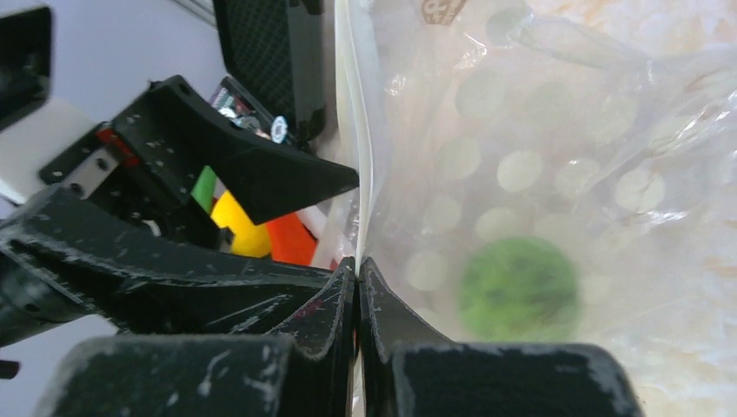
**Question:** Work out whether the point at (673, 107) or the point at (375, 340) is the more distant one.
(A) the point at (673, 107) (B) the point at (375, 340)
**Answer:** A

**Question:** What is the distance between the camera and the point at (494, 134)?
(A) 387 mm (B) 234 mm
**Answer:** A

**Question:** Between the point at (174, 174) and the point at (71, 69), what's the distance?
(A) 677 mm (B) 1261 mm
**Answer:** A

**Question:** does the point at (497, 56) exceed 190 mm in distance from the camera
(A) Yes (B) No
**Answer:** A

